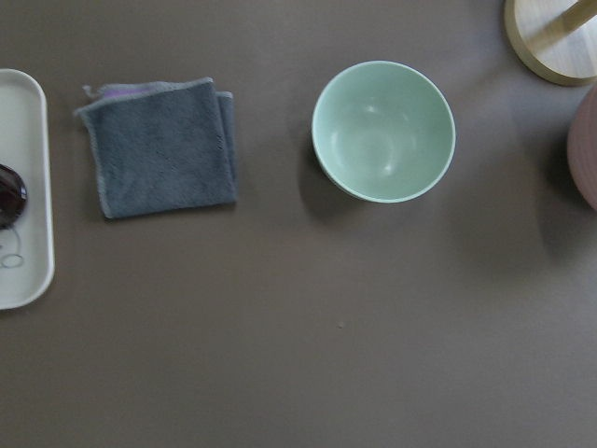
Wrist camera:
<question>how far is the spot at (466, 18) from the spot at (257, 24) in real life
In millimeters, please.</question>
<answer>236 mm.</answer>
<question>depth of the spot at (360, 357)
In millimeters, please.</question>
<answer>419 mm.</answer>
<question>The spot at (466, 18) and the spot at (220, 318): which one is nearer to the camera?</question>
<answer>The spot at (220, 318).</answer>
<question>Give an estimate of the distance between the spot at (220, 318) and the spot at (228, 317). In millimeters, please.</question>
<answer>7 mm.</answer>
<question>Between the spot at (415, 26) and the spot at (228, 317), which is nearer the lens?</question>
<answer>The spot at (228, 317).</answer>
<question>What's the depth to the spot at (257, 24) in millimeters?</question>
<answer>450 mm.</answer>
